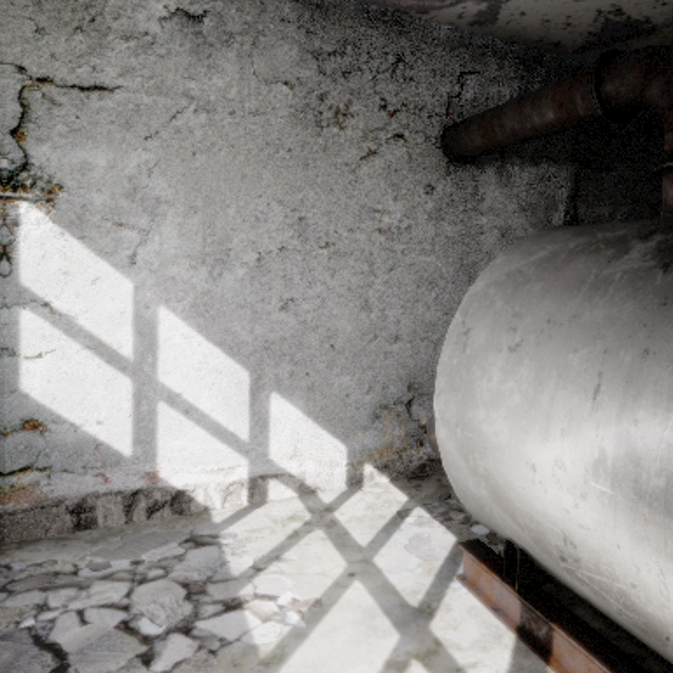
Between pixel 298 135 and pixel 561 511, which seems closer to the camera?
pixel 561 511

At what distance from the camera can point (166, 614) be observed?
17.8ft

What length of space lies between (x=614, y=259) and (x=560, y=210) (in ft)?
18.2

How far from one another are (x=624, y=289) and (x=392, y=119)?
17.1 feet

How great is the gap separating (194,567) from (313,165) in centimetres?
503

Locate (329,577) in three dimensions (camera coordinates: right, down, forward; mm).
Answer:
(-15, 2458, 6015)

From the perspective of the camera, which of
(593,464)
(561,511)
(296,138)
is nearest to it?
(593,464)

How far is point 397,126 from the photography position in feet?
26.0

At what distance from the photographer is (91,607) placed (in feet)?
18.2

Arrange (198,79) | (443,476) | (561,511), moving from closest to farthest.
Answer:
(561,511), (198,79), (443,476)

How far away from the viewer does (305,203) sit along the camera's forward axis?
25.1ft

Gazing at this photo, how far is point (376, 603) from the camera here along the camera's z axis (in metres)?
5.52

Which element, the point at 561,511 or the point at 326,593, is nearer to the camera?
the point at 561,511

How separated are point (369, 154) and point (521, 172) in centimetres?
272

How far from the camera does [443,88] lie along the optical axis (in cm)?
809

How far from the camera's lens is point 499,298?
4944mm

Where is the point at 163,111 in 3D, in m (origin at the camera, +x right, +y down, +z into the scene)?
(-2.02, -2.74, 6.96)

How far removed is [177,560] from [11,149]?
15.7 ft

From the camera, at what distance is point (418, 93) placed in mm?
7977

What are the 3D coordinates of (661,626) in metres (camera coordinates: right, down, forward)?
(2.02, 1.79, 3.32)

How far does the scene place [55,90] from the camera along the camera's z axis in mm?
6600

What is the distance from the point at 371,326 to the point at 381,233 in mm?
1360

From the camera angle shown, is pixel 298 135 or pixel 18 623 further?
pixel 298 135
